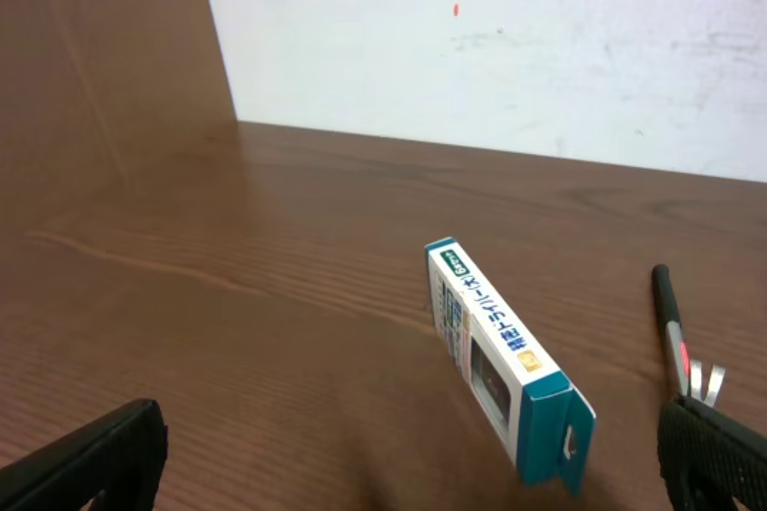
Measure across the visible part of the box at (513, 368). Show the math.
Real size ~ 15.8 cm
Endpoints: (440, 239), (579, 484)
Apparent size = sqrt((579 - 440)**2 + (484 - 239)**2) = 282 px
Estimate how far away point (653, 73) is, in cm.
51.2
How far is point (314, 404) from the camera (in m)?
0.294
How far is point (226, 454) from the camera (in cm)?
26.7
